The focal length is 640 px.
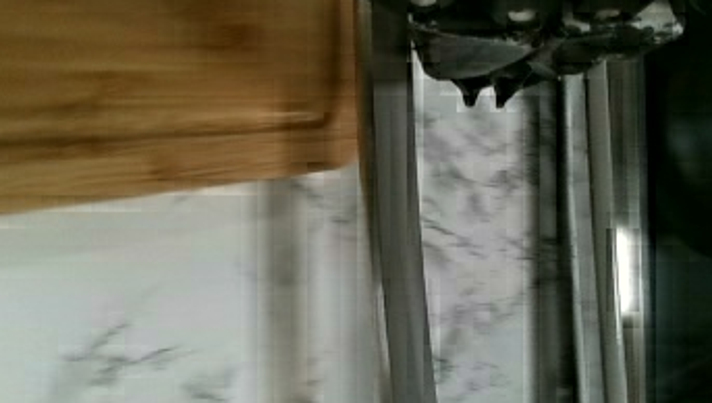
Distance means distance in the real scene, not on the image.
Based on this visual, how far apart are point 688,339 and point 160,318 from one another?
0.33 m

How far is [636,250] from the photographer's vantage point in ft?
1.02

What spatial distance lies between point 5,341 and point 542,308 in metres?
0.26

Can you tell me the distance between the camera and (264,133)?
0.655 ft

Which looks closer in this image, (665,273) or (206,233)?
(206,233)

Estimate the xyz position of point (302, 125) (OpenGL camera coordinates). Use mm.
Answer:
(-18, 25, -209)

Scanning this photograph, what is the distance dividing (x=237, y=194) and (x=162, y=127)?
0.04 metres

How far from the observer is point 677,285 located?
1.218 feet

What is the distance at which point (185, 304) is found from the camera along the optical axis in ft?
0.66

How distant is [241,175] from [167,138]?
1.00 inches

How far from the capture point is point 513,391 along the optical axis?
12.57 inches

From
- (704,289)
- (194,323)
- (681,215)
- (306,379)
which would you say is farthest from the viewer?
(704,289)

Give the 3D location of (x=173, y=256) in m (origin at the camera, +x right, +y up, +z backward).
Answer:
(-0.056, -0.017, -0.199)

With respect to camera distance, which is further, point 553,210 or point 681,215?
point 553,210

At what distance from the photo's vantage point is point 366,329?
0.25m

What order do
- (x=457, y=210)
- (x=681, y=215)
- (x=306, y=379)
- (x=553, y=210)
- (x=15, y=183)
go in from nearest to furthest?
(x=15, y=183) < (x=306, y=379) < (x=457, y=210) < (x=681, y=215) < (x=553, y=210)

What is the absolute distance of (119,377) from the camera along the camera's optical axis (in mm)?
187

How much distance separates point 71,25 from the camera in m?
0.16

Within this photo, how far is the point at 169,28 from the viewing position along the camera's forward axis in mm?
178

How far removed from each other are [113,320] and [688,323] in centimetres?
34.2

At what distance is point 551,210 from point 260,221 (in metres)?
0.19

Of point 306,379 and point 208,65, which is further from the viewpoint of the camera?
point 306,379

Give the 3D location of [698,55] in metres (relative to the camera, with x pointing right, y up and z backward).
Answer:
(0.162, 0.069, -0.300)
